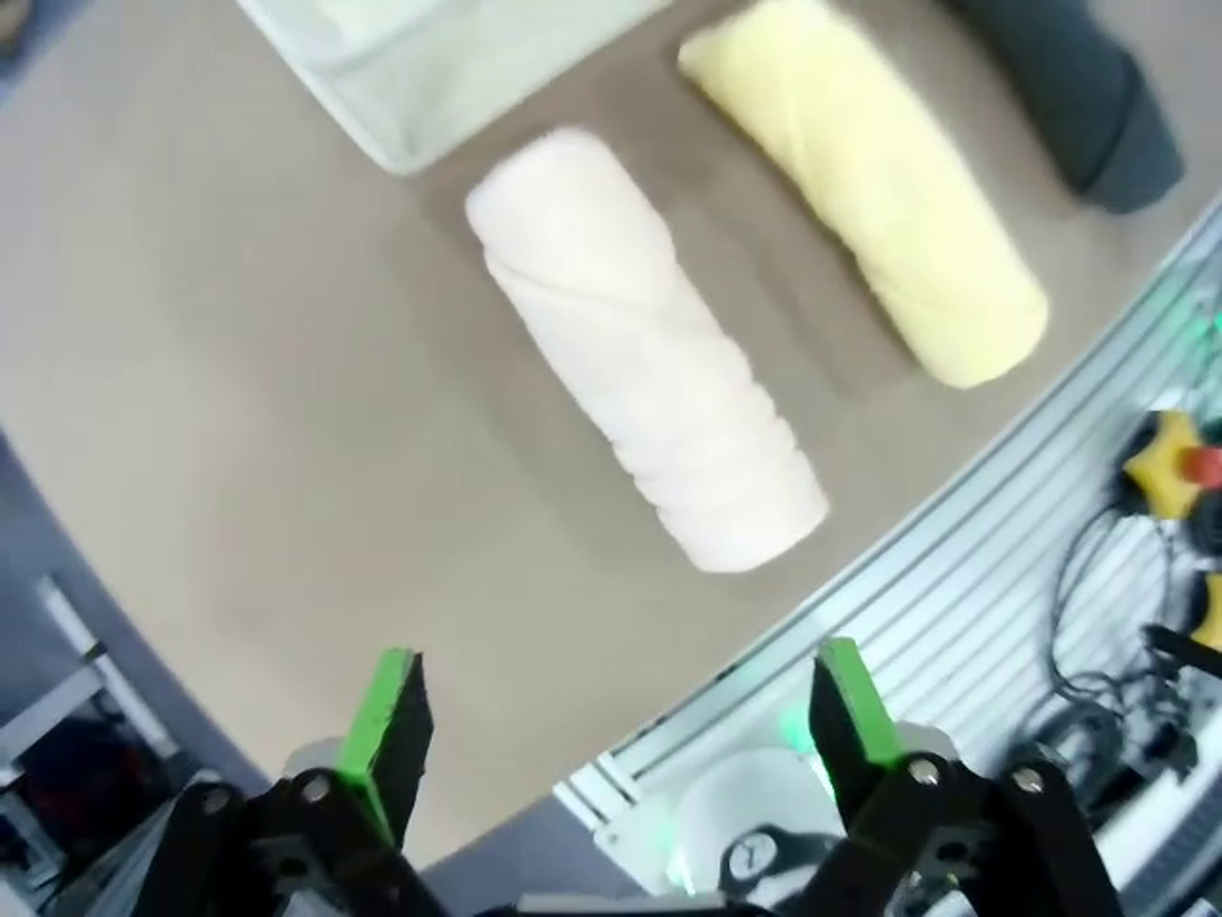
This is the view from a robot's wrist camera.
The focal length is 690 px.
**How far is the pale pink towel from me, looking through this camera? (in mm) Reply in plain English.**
Roughly 288 millimetres from the viewpoint.

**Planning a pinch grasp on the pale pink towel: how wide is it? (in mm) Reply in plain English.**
72 millimetres

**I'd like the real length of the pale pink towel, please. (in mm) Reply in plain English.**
Looks like 213 millimetres.

